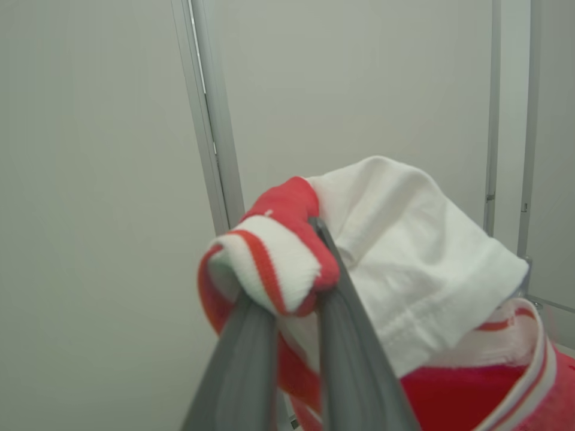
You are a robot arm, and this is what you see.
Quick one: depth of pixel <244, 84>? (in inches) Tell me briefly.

The estimated depth of pixel <244, 84> from the camera is 21.2 in.

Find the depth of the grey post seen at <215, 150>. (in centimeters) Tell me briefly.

From the lens, the grey post seen at <215, 150> is about 54.9 cm away.

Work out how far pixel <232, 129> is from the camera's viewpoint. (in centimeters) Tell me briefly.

Pixel <232, 129> sits 55.1 cm from the camera.

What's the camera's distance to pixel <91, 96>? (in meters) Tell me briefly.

Measured from the camera, pixel <91, 96> is 0.438 m away.

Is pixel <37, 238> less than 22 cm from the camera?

No.

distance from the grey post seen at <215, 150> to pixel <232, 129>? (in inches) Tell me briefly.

The straight-line distance between the grey post seen at <215, 150> and pixel <232, 129> is 2.0 in.

